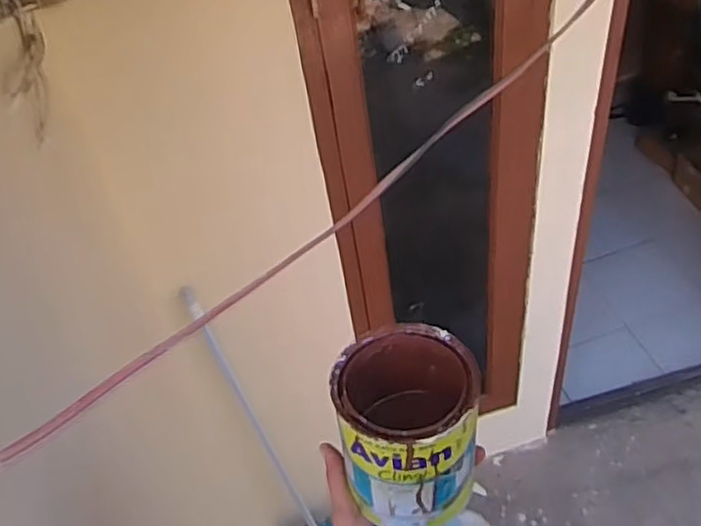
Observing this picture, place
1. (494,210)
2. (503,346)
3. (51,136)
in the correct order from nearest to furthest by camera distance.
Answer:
(51,136)
(494,210)
(503,346)

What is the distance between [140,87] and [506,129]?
725 mm

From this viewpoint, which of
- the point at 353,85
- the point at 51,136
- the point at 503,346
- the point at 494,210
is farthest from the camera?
the point at 503,346

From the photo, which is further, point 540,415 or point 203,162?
point 540,415

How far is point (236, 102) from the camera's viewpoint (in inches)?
48.39

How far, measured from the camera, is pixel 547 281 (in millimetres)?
1763

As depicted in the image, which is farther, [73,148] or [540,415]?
[540,415]

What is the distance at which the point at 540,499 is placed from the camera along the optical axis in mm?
2232

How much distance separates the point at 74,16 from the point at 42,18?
0.043 metres

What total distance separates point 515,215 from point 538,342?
54.7 cm

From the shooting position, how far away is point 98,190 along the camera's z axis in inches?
47.79

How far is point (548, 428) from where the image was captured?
2.321 meters

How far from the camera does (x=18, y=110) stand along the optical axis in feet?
2.595

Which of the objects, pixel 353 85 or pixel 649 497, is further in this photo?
pixel 649 497

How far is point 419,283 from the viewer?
250.9 centimetres

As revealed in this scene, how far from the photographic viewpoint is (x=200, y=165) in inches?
50.42

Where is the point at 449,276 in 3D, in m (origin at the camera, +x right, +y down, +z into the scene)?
(0.360, 0.050, 2.454)

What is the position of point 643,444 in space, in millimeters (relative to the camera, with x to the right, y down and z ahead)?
(1024, 634, 2313)

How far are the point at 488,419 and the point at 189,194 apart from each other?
143.9cm

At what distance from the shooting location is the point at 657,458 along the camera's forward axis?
2287mm

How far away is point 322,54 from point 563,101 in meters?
0.526

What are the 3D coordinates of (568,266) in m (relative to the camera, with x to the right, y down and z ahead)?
(0.566, 0.008, 1.739)

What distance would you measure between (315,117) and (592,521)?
5.519 feet
